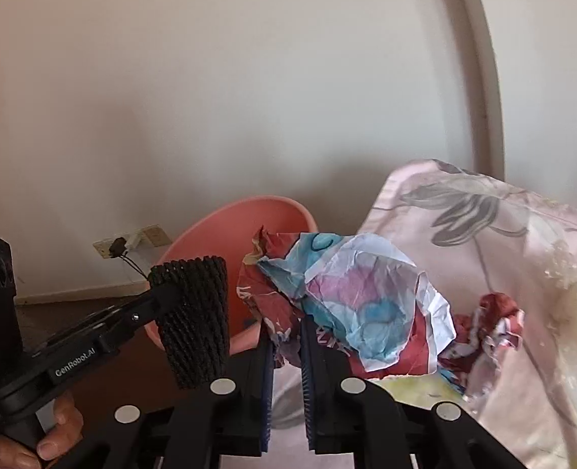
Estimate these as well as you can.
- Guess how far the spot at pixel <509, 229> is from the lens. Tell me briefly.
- Around 23.8 cm.
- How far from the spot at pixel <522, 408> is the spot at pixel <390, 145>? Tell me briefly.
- Best guess: 61.7 cm.
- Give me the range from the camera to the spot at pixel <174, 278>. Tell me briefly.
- That's 20.3 cm.
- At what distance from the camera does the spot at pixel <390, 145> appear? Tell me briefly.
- Approximately 66.5 cm.
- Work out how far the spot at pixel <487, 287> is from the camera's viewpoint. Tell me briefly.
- The spot at pixel <487, 287> sits about 22.1 cm away.
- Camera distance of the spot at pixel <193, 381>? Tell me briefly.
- Roughly 18.7 cm from the viewpoint.
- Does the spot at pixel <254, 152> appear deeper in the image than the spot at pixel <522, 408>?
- yes
